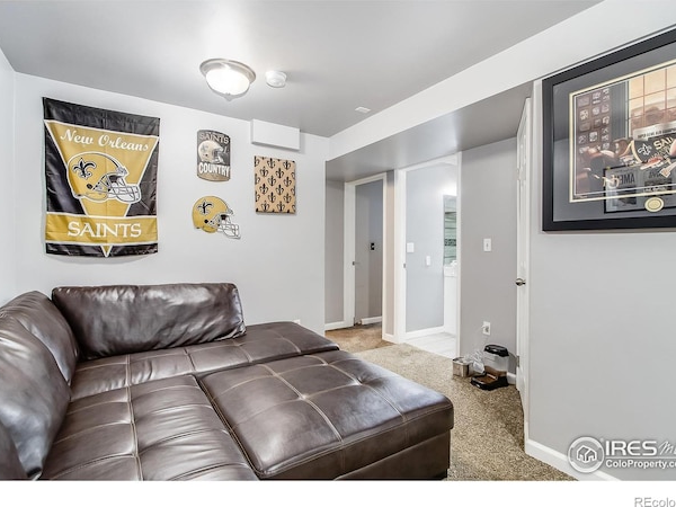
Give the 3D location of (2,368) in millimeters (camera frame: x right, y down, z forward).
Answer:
(-1075, 371, 1065)

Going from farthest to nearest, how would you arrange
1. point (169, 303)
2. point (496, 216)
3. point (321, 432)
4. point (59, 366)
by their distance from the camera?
point (496, 216) → point (169, 303) → point (59, 366) → point (321, 432)

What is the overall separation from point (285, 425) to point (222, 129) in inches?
102

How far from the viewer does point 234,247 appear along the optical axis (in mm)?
2972

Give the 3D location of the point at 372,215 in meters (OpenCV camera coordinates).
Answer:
(0.55, -0.59, 5.06)

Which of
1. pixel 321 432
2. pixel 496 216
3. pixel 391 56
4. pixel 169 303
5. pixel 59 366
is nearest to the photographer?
pixel 321 432

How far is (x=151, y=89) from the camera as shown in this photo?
2.42 meters

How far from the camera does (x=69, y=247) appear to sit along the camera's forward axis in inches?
91.3

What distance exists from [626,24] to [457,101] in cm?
88

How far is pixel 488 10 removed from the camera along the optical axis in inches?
60.8

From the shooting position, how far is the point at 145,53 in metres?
1.94

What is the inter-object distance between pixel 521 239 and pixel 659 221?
47.8 inches

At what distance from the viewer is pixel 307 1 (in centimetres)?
151

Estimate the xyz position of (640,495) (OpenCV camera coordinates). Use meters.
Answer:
(0.91, 0.72, 0.94)

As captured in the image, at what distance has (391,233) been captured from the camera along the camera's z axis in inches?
160

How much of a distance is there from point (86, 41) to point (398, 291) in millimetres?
3458

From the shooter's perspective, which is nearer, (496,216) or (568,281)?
(568,281)

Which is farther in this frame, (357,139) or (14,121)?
(357,139)

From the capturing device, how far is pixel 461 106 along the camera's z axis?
2.12 metres

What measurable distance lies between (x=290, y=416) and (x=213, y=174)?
2257mm

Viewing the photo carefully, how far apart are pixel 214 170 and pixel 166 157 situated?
376 mm

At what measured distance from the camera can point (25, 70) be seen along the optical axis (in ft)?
7.09

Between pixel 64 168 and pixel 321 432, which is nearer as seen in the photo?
pixel 321 432
